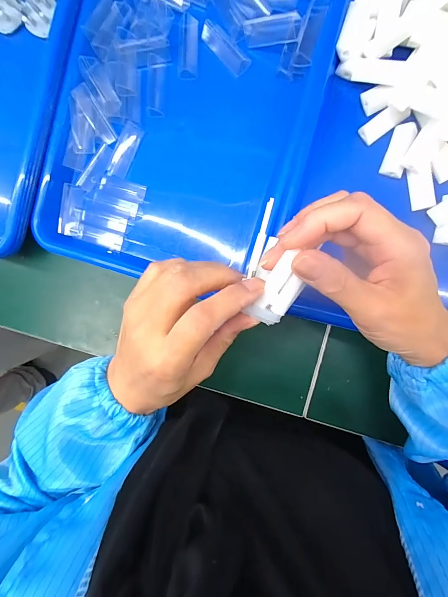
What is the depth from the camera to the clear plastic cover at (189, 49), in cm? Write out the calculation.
Edges: (190, 13), (188, 78)
Actual span across the line of sight ~ 6.6 cm
Apparent span = sqrt((190 - 188)**2 + (78 - 13)**2) = 65 px
Focal length ~ 310 px
Depth = focal length * actual span / apparent span = 310 * 6.6 / 65 = 31.5 cm
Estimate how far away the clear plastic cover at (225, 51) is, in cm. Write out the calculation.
Edges: (203, 24), (245, 70)
Actual span across the line of sight ~ 6.3 cm
Apparent span = sqrt((245 - 203)**2 + (70 - 24)**2) = 62 px
Depth = focal length * actual span / apparent span = 310 * 6.3 / 62 = 31.5 cm
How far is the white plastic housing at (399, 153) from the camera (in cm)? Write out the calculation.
Edges: (408, 122), (389, 177)
Actual span across the line of sight ~ 5.5 cm
Apparent span = sqrt((408 - 389)**2 + (177 - 122)**2) = 58 px
Depth = focal length * actual span / apparent span = 310 * 5.5 / 58 = 29.4 cm
